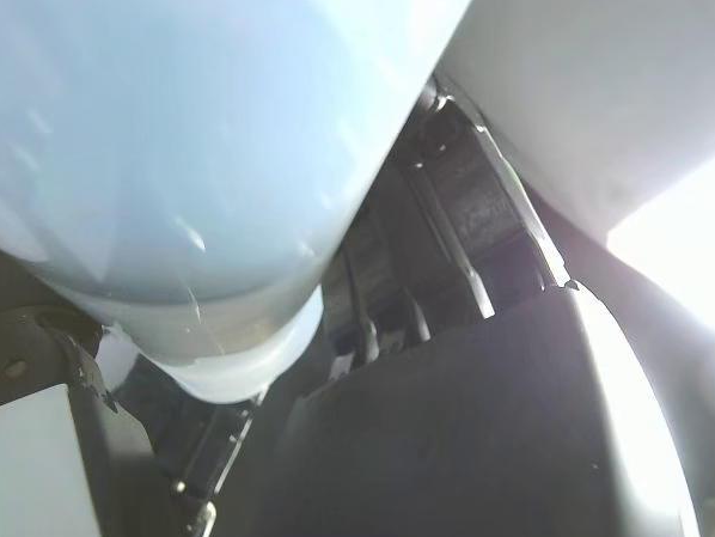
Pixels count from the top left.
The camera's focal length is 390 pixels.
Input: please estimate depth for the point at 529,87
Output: 387 millimeters
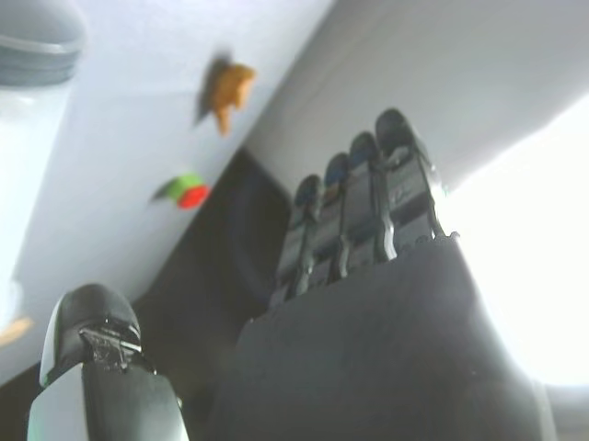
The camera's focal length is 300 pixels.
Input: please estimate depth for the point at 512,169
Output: 443 millimeters
